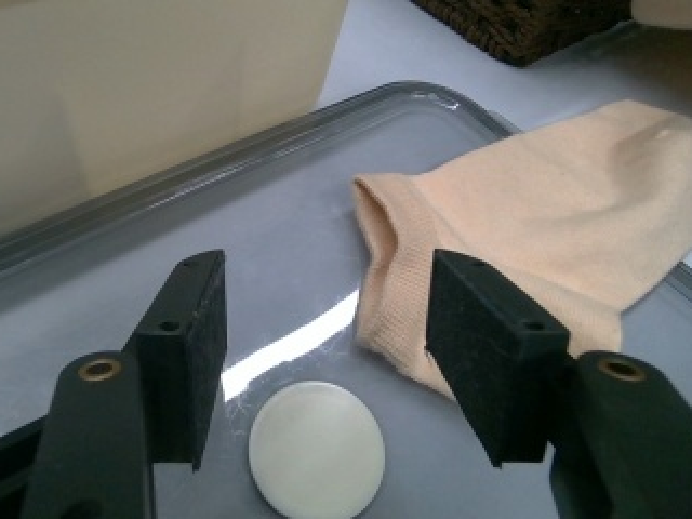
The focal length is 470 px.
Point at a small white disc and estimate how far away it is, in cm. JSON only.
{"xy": [314, 448], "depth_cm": 11.9}
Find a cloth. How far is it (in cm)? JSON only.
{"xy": [576, 204], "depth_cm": 17.3}
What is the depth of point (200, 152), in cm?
17.0
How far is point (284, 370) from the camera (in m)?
0.135
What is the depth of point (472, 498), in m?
0.121
